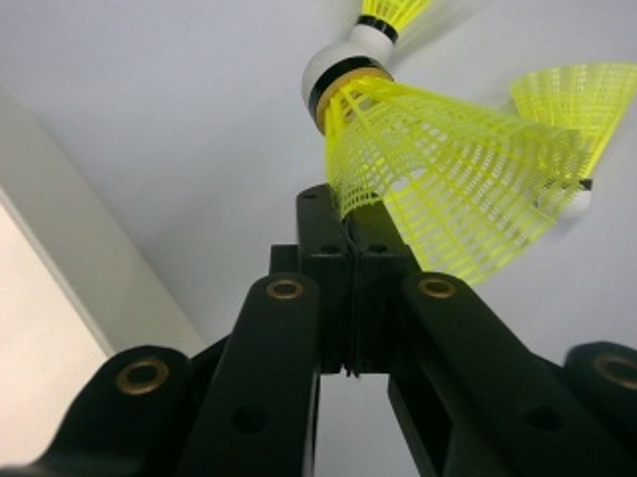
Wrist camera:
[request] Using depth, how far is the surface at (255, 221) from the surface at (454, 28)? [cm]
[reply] roughly 18.2 centimetres
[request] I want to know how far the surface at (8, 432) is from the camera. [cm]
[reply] roughly 21.1 centimetres
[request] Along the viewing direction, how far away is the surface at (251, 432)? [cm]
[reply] roughly 5.3 centimetres
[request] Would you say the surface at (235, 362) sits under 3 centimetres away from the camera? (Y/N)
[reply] N
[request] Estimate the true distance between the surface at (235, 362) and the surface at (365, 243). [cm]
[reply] roughly 4.1 centimetres
